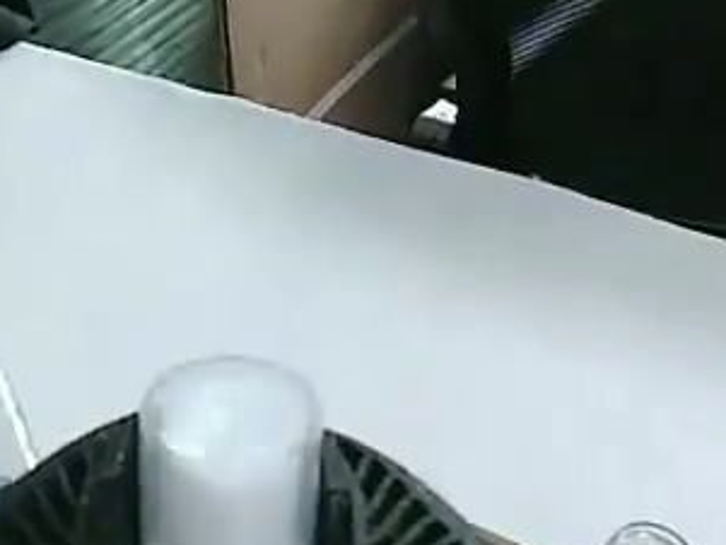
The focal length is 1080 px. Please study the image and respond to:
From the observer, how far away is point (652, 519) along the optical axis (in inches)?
16.16

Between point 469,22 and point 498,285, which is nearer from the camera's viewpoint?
point 498,285

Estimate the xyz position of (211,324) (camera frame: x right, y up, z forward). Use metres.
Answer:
(-0.070, -0.024, 0.493)

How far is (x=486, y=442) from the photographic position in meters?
0.440

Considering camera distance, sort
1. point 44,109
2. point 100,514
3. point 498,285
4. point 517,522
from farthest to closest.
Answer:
point 44,109, point 498,285, point 517,522, point 100,514

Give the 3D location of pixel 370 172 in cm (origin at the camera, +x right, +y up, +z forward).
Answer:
(0.4, 5.5, 60.1)

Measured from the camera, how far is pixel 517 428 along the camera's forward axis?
44.7 cm

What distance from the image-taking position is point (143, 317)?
49.7 cm

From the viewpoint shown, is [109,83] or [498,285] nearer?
[498,285]

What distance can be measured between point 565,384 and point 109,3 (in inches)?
39.57

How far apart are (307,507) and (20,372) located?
35.9cm

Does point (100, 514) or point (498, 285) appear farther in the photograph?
point (498, 285)

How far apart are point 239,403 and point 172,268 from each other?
15.84 inches

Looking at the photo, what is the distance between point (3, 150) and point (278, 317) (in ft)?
0.723

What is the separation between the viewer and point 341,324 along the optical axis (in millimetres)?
497

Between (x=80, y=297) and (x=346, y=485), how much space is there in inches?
15.74

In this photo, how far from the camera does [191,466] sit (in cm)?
12.7

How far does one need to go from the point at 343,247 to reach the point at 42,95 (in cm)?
24.4

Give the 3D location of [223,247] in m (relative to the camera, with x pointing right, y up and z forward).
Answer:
(-0.070, 0.013, 0.542)

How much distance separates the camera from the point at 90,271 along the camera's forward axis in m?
0.524

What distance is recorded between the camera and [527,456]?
1.422 ft

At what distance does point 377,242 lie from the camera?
1.802 feet

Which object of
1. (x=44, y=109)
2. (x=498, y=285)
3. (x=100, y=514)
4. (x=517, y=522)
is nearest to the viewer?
(x=100, y=514)
